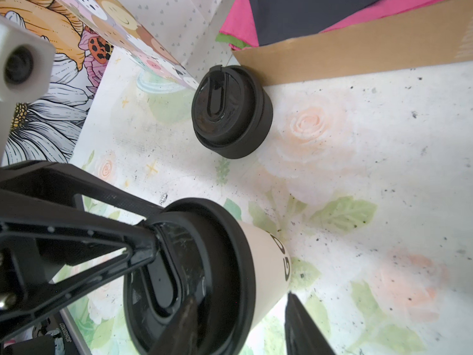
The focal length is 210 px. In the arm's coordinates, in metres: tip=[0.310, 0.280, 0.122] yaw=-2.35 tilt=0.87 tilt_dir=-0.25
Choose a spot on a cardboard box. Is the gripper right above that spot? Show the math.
Cardboard box: at (455, 30)
Spot straight below the gripper: (257, 297)
Gap right in the image ≈ 0.117 m
Gap up in the image ≈ 0.155 m
Image right, in the arm's axes = (cos(yaw), sin(yaw)) = (cos(-2.35), sin(-2.35)) = (-0.703, -0.711)
Image up, in the arm's axes = (-sin(yaw), cos(yaw)) = (0.711, -0.703)
Move = gap right · image right + gap up · image up = 0.117 · (-0.703, -0.711) + 0.155 · (0.711, -0.703) = (0.028, -0.192) m
Target = tip + move = (0.310, 0.280) + (0.028, -0.192) = (0.338, 0.088) m
Length of the move = √(0.028² + (-0.192)²) = 0.194 m
Lined up (within 0.02 m)? 0.194 ≥ 0.02, so no
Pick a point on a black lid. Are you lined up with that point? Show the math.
Black lid: at (231, 102)
Spot straight below the gripper: (257, 297)
Gap right in the image ≈ -0.053 m
Gap up in the image ≈ 0.152 m
Image right, in the arm's axes = (cos(yaw), sin(yaw)) = (cos(-2.35), sin(-2.35)) = (-0.703, -0.711)
Image up, in the arm's axes = (-sin(yaw), cos(yaw)) = (0.711, -0.703)
Move = gap right · image right + gap up · image up = -0.053 · (-0.703, -0.711) + 0.152 · (0.711, -0.703) = (0.145, -0.069) m
Target = tip + move = (0.310, 0.280) + (0.145, -0.069) = (0.455, 0.211) m
Length of the move = √(0.145² + (-0.069)²) = 0.161 m
Lined up (within 0.02 m)? 0.161 ≥ 0.02, so no
